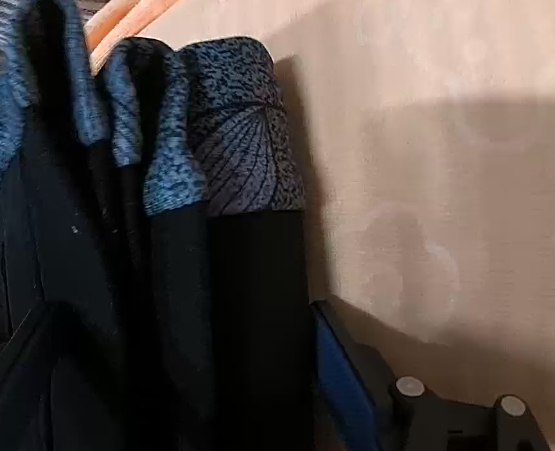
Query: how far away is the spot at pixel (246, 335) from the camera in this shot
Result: 99 mm.
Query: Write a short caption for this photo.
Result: Folded black fabric with a mottled blue-grey band rests on a tan surface near part of a gripper.
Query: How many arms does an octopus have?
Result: An octopus has eight arms.
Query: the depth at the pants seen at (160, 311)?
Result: 93 mm.
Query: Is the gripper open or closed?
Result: It isn't clear, because only part of the gripper can be seen.
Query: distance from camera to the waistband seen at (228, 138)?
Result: 104 mm.
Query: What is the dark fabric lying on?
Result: a tan surface
